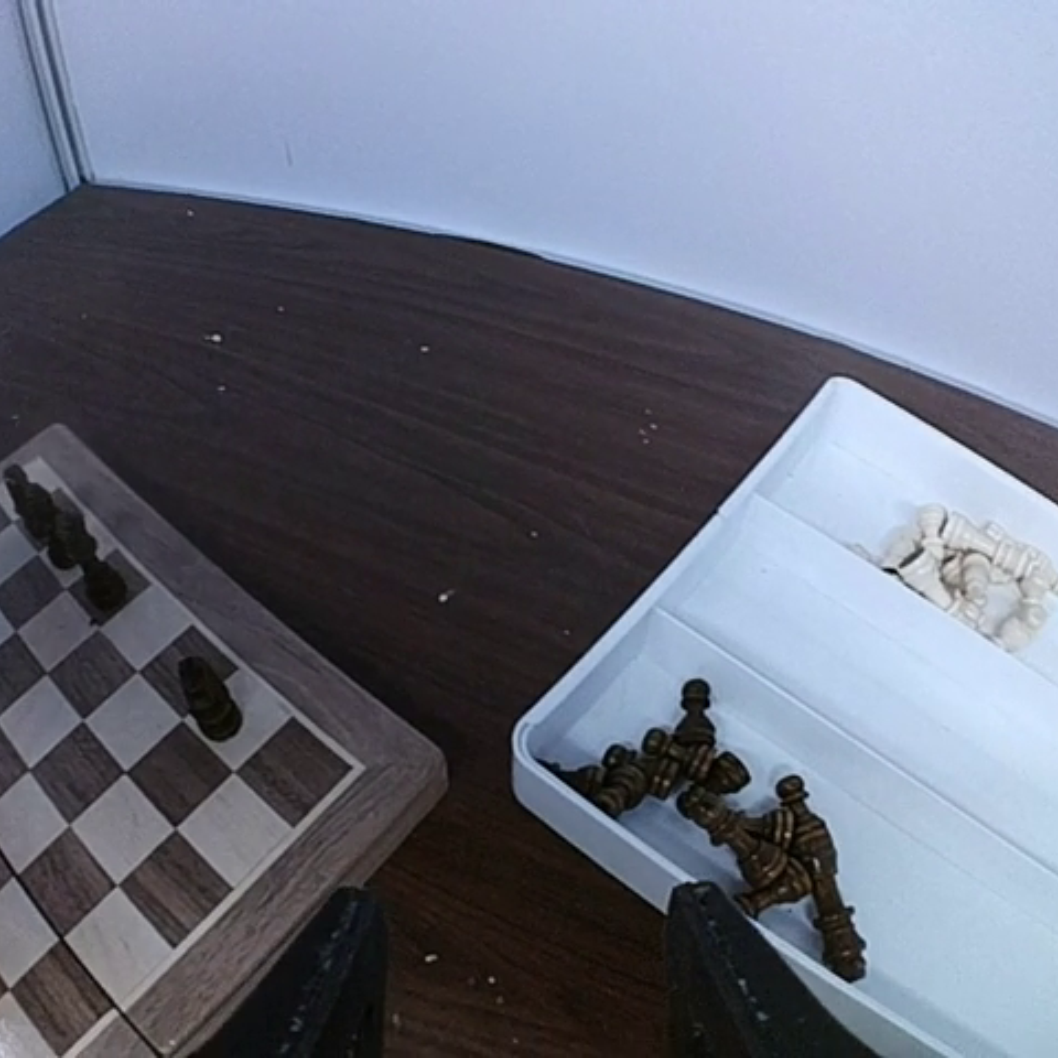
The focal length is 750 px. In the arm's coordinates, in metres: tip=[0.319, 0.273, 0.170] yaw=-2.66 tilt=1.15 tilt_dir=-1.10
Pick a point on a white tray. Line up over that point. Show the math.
White tray: pixel (1012, 799)
Going straight down, the gripper lands at: (519, 1016)
Error right in the picture ≈ 0.209 m
Error up in the picture ≈ 0.062 m
Picture right, in the arm's axes = (cos(yaw), sin(yaw)) = (cos(-2.66), sin(-2.66)) = (-0.886, -0.463)
Picture up, in the arm's axes = (-sin(yaw), cos(yaw)) = (0.463, -0.886)
Move = error right × picture right + error up × picture up = 0.209 × (-0.886, -0.463) + 0.062 × (0.463, -0.886) = (-0.156, -0.152) m
Target = tip + move = (0.319, 0.273) + (-0.156, -0.152) = (0.163, 0.121) m
Length of the move = √((-0.156)² + (-0.152)²) = 0.218 m
Lined up before moving (within 0.02 m)? 0.218 ≥ 0.02, so no
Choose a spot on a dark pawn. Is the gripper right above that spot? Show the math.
Dark pawn: pixel (212, 706)
Going straight down, the gripper lands at: (519, 1016)
Error right in the picture ≈ -0.103 m
Error up in the picture ≈ 0.090 m
Picture right, in the arm's axes = (cos(yaw), sin(yaw)) = (cos(-2.66), sin(-2.66)) = (-0.886, -0.463)
Picture up, in the arm's axes = (-sin(yaw), cos(yaw)) = (0.463, -0.886)
Move = error right × picture right + error up × picture up = -0.103 × (-0.886, -0.463) + 0.090 × (0.463, -0.886) = (0.133, -0.032) m
Target = tip + move = (0.319, 0.273) + (0.133, -0.032) = (0.452, 0.241) m
Length of the move = √(0.133² + (-0.032)²) = 0.137 m
Lined up (within 0.02 m)? 0.137 ≥ 0.02, so no
